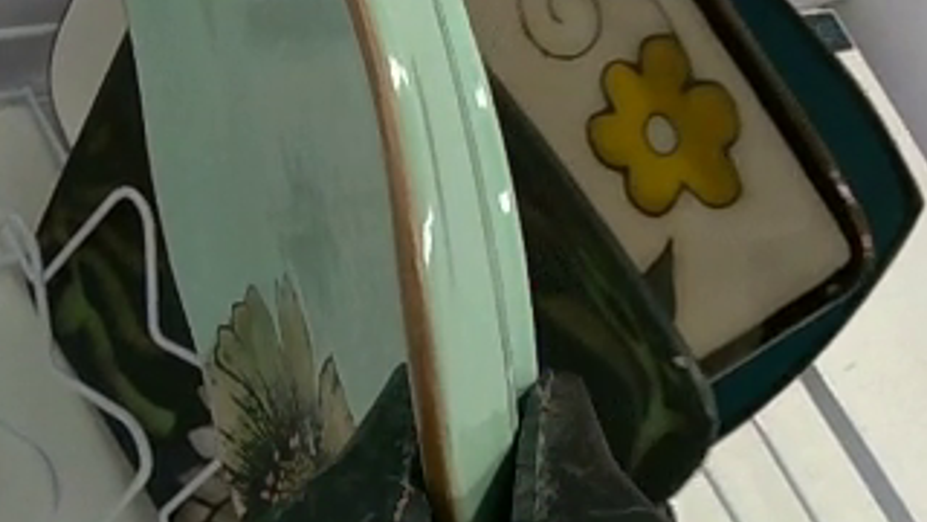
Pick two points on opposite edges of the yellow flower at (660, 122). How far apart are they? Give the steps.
Actual size: about 4.8 cm
Opposite edges: (615, 64), (724, 203)
Apparent size = sqrt((724 - 615)^2 + (203 - 64)^2) = 177 px
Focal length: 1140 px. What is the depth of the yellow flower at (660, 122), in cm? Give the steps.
Depth = focal length * actual size / apparent size = 1140 * 4.8 / 177 = 30.9 cm
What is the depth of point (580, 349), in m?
0.26
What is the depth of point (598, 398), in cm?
25.5
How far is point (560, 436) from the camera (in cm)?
11.6
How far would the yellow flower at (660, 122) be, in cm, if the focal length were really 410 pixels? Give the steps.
Depth = focal length * actual size / apparent size = 410 * 4.8 / 177 = 11.1 cm
